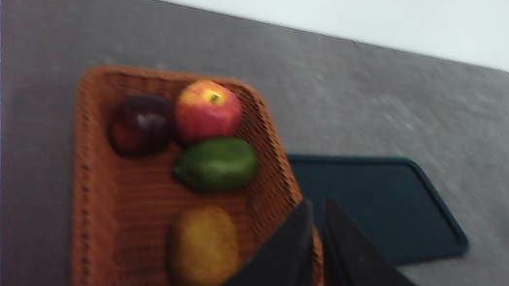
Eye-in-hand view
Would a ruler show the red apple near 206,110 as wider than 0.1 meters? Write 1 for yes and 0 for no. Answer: 0
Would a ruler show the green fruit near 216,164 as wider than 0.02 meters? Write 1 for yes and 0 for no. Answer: 1
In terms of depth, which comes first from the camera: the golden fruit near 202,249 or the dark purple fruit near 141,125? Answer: the golden fruit
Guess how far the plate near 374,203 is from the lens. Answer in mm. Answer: about 559 millimeters
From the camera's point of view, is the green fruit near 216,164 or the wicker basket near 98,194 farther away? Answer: the green fruit
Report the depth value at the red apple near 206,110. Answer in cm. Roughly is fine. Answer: about 46 centimeters
